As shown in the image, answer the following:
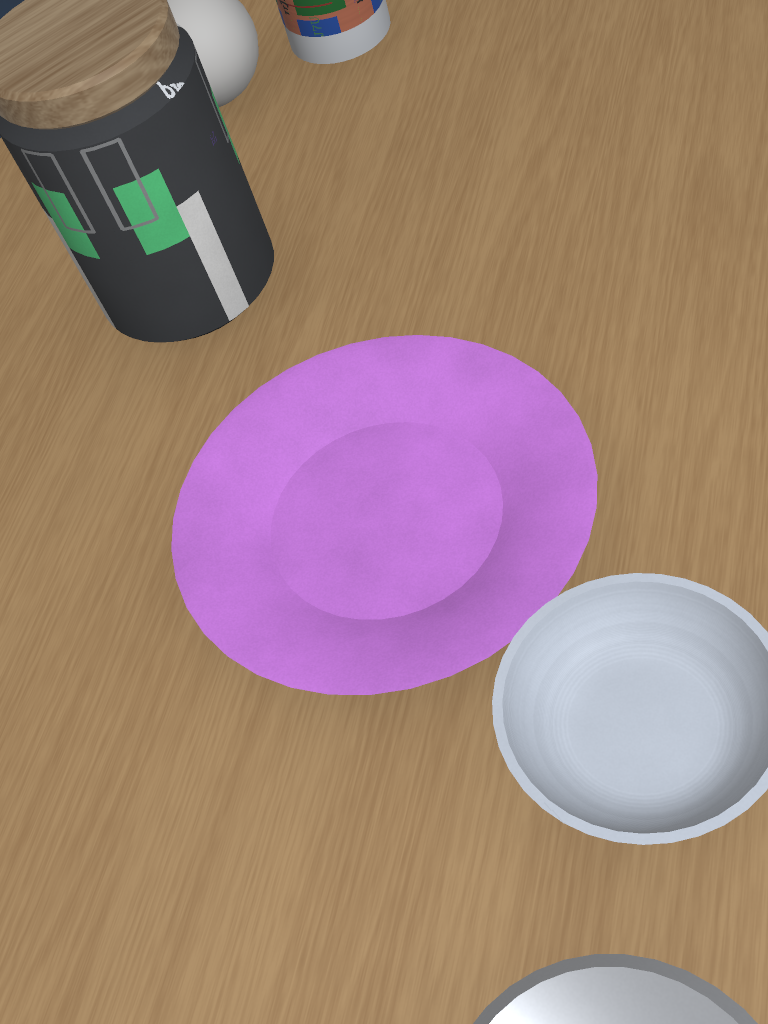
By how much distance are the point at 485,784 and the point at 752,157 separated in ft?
0.92

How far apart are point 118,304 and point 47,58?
99 mm

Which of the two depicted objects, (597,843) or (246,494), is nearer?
(597,843)

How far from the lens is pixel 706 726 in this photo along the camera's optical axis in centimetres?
34.5

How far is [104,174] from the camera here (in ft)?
1.36

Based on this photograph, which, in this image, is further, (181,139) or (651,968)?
(181,139)

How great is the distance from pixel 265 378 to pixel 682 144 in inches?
7.78

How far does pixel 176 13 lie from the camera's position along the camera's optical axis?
0.53 m

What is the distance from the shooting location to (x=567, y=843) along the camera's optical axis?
13.35 inches

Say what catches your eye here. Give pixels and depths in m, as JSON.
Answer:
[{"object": "plate", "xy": [384, 514], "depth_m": 0.414}, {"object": "bowl", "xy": [637, 708], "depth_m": 0.353}]

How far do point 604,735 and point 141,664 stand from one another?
6.20 inches

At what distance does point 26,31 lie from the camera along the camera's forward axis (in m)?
0.42

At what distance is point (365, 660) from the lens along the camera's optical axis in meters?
0.37

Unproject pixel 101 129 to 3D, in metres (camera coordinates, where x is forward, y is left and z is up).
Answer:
(0.404, 0.096, 0.129)

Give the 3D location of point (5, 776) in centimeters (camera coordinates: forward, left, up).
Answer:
(39.2, 12.4, -8.7)

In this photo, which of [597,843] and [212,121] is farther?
[212,121]

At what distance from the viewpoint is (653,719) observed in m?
0.35

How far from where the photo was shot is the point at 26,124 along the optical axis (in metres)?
0.41
